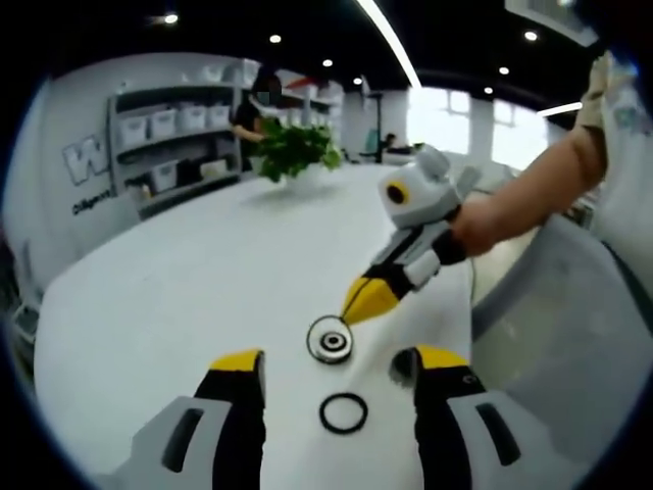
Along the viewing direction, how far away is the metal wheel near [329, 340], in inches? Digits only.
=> 8.9
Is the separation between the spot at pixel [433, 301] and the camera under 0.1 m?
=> no
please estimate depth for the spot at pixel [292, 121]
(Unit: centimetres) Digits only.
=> 290.2
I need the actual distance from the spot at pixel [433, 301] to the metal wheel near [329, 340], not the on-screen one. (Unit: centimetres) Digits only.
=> 17.5
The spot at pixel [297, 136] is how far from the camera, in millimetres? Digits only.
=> 705
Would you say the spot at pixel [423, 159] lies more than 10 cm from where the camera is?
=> yes
